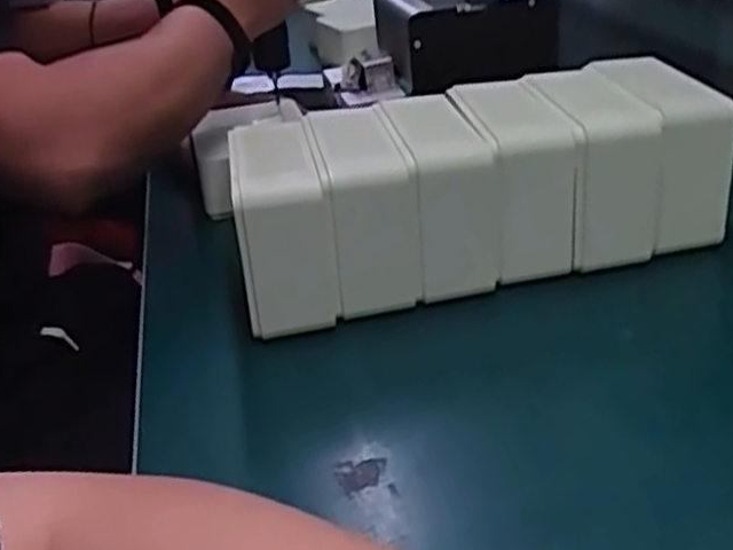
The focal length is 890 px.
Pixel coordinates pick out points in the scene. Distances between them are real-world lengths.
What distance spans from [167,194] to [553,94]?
0.35 meters

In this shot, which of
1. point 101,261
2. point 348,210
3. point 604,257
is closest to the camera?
point 348,210

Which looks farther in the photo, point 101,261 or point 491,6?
point 101,261

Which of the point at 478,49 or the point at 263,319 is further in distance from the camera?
the point at 478,49

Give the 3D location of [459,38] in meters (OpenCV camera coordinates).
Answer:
(0.078, -0.199, 0.752)

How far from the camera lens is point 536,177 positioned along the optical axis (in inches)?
22.37

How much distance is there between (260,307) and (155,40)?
0.24 m

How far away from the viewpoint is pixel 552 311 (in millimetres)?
584

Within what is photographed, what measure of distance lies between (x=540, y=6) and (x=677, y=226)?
0.26 m

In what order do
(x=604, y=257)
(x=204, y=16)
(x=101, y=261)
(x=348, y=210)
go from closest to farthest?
(x=348, y=210) < (x=604, y=257) < (x=204, y=16) < (x=101, y=261)

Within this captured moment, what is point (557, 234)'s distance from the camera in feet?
1.93

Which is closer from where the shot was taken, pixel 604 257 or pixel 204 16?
pixel 604 257

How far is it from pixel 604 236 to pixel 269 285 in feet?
0.74

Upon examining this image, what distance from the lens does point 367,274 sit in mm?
570

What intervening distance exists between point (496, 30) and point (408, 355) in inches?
12.71

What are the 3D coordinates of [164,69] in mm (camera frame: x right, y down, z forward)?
(-144, -146, 627)

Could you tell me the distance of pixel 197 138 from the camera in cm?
82.0

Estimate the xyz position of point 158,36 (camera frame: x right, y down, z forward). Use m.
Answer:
(-0.158, -0.181, 0.669)

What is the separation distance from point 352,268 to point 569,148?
0.513ft

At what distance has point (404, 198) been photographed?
55.4cm

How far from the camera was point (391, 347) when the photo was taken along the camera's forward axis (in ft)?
1.92

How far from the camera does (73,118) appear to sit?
558mm

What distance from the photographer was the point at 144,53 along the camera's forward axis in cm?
64.3
